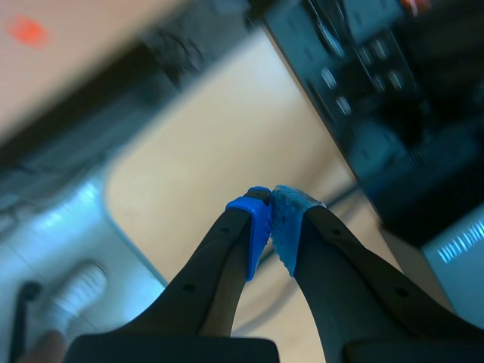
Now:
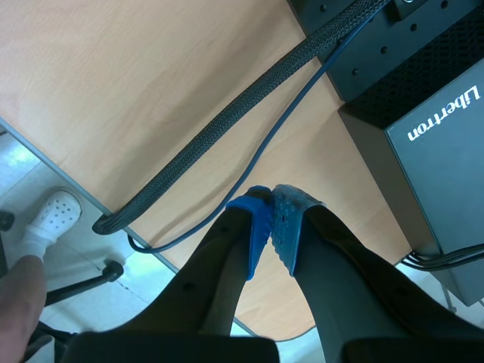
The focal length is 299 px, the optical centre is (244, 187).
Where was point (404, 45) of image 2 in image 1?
[428, 180]
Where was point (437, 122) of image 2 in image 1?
[464, 248]
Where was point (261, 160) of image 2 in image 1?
hidden
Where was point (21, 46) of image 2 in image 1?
[146, 177]
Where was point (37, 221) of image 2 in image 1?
[62, 293]
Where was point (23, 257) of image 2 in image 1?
[43, 331]
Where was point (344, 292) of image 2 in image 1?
on the gripper
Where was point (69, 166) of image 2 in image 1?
[160, 265]
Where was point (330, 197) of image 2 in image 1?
hidden
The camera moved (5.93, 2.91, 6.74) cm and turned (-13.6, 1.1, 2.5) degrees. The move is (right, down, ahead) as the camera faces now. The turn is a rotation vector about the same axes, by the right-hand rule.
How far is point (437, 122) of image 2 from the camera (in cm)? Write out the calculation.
Same point in image 1: (464, 248)
Lens distortion: small
With the camera's turn undone = (464, 248) rotated by (13.6, -1.1, -2.5) degrees = (453, 167)
Parallax in y = 167 - 122 = 45 px
Pixels from centre = 167 - 187 = -20 px
Depth = (focal length * move down - pixels from centre * move ahead) / parallax = (299 * 2.91 - (-20) * 6.74) / 45 = (870.09 - (-134.8)) / 45 = 1004.89 / 45 = 22.3 cm
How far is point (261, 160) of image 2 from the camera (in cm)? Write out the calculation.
Same point in image 1: hidden, so can't triangulate
Depth ≈ 28.9 cm
